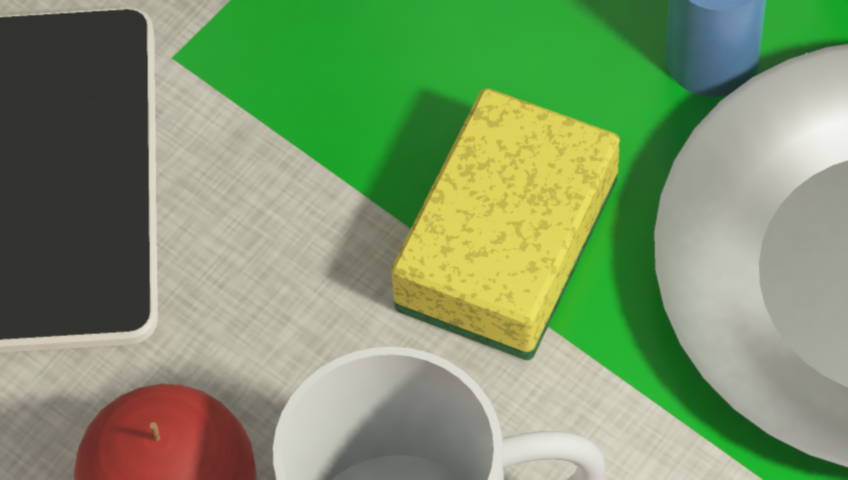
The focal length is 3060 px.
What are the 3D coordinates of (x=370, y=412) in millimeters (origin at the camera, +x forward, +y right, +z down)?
(1103, -19, 62)

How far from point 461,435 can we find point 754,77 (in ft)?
0.65

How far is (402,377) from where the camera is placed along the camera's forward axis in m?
1.08

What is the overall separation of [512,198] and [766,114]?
4.34 inches

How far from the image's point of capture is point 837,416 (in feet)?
3.71

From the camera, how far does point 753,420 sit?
1.12 metres

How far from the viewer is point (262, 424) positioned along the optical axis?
114.9 cm

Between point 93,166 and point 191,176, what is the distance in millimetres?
39

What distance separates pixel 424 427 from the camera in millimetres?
1112

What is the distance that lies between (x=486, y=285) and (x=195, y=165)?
0.14m

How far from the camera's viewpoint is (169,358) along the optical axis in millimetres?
1164

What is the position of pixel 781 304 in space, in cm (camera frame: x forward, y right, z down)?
(116.2, 13.6, 2.4)

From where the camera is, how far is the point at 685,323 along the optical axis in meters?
1.14

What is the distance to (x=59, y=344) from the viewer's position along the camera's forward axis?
1.16 metres

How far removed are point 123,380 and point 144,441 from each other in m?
0.08

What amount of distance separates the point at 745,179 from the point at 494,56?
11.7cm

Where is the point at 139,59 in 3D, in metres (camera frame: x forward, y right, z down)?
(1.221, -0.113, -0.072)

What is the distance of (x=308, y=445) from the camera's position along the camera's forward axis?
1.09 m
